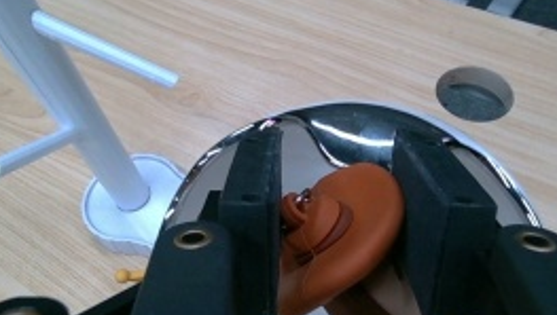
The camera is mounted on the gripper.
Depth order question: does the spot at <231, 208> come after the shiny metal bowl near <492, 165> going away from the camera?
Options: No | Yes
No

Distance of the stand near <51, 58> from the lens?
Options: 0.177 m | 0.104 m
0.177 m

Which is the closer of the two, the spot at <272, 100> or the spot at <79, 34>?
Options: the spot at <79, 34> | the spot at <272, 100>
the spot at <79, 34>

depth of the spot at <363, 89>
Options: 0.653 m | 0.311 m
0.311 m

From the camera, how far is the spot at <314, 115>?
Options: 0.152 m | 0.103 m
0.152 m

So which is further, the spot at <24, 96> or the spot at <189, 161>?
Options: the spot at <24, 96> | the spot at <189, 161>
the spot at <24, 96>

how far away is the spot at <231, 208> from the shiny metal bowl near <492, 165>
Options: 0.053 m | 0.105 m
0.105 m

